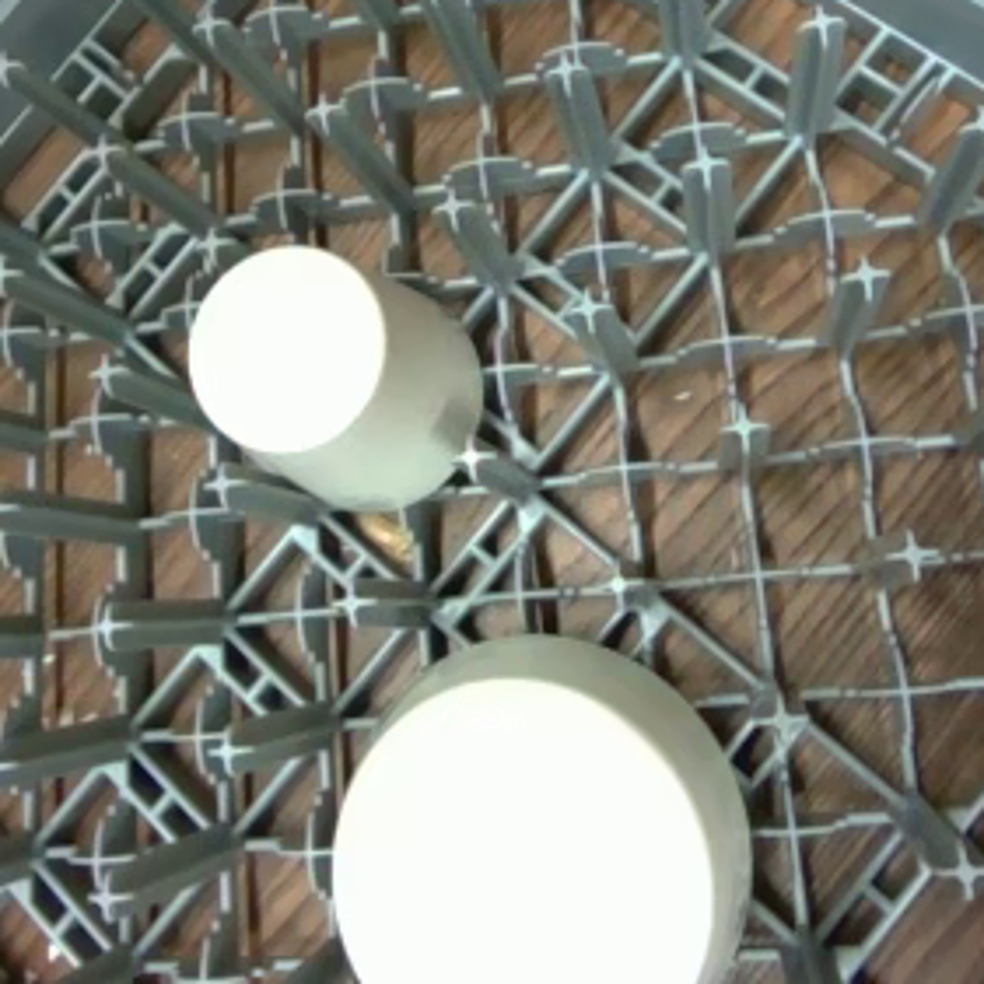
how wide the white cup near (334, 358) is in m?
=> Somewhere near 0.061 meters.
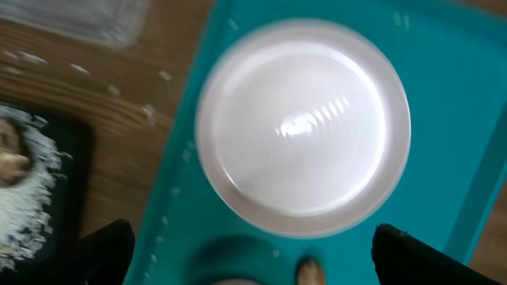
how wide the white dish near (303, 126) is in m?
=> Somewhere near 0.198 meters.
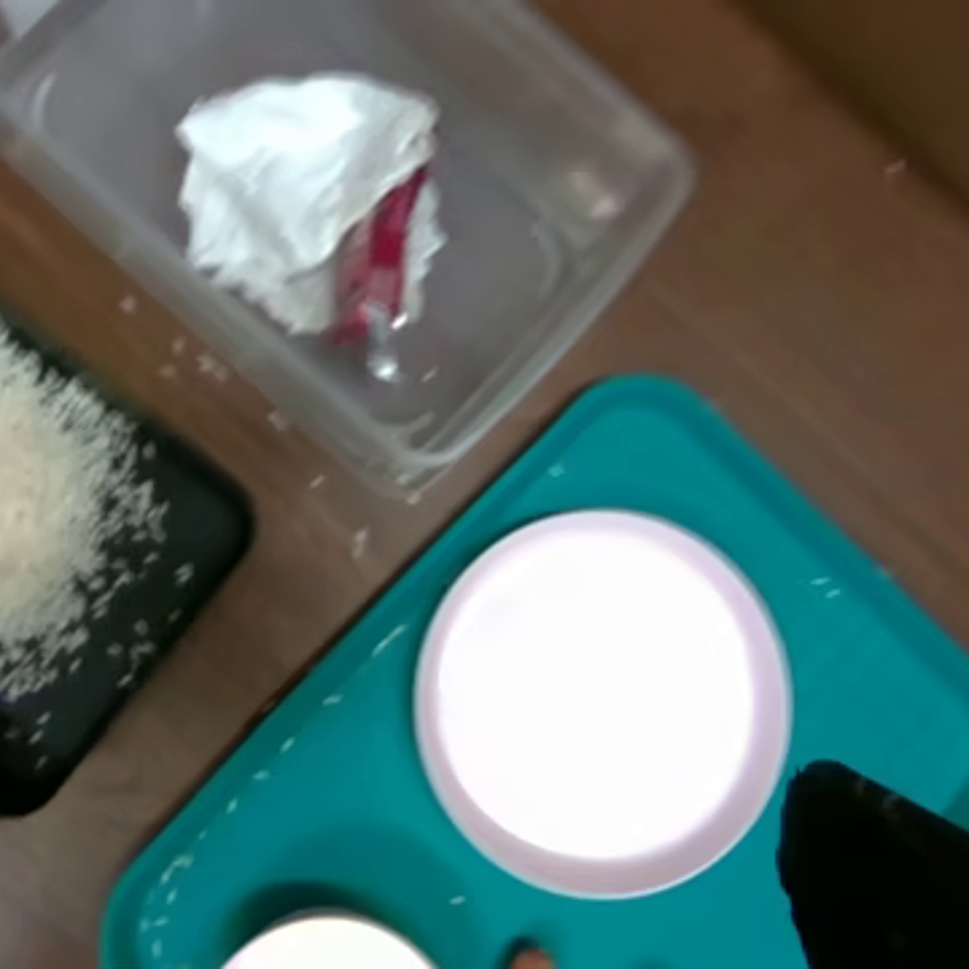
how wide the white plate near (601, 685) is in m?
=> Somewhere near 0.195 meters.
